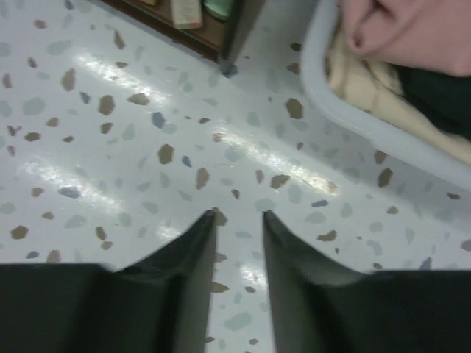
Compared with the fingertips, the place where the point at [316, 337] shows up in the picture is lower.
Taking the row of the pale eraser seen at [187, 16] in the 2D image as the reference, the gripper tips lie below it.
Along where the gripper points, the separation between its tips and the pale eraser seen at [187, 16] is 15 centimetres.
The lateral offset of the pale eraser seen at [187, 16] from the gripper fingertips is 4 centimetres left.
